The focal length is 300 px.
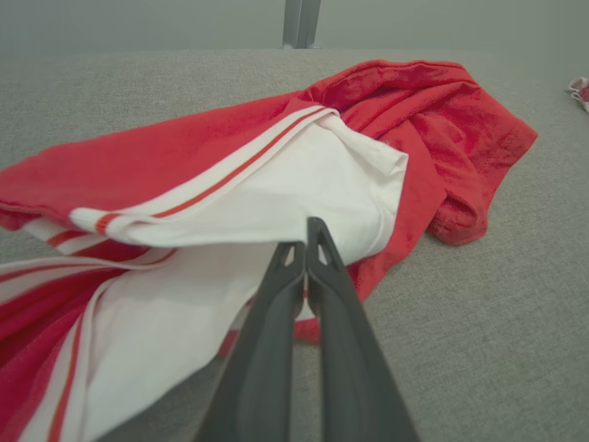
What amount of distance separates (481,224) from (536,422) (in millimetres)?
107

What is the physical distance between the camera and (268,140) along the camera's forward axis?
162 mm

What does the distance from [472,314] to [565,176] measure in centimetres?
18.5

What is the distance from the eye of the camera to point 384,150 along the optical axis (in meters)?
0.170

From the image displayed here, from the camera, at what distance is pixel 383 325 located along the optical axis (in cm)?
16.1

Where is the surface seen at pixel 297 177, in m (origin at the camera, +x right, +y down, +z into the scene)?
(0.001, -0.022, 0.149)

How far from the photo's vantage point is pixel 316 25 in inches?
24.77

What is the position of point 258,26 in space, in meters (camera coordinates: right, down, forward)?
(-0.073, -0.398, 0.593)

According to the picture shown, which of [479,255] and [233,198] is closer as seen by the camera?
[233,198]

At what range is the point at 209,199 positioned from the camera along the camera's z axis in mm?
124

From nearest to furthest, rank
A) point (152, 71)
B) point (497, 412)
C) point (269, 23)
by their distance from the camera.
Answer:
1. point (497, 412)
2. point (152, 71)
3. point (269, 23)

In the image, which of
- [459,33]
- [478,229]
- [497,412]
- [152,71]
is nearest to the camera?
[497,412]

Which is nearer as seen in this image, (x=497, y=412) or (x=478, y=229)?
(x=497, y=412)

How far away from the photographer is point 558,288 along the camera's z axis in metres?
0.188

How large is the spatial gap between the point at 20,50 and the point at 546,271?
0.788 meters

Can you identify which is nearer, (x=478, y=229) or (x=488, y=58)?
(x=478, y=229)

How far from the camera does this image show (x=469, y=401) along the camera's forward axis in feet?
0.486

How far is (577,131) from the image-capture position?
0.307 meters

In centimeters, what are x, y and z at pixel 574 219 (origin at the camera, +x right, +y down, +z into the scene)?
(21.8, -0.1, 22.5)

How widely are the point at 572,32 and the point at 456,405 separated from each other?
1.214m

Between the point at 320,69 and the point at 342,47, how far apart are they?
0.450 meters

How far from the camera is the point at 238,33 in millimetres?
592

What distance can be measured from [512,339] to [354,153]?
5.42 inches
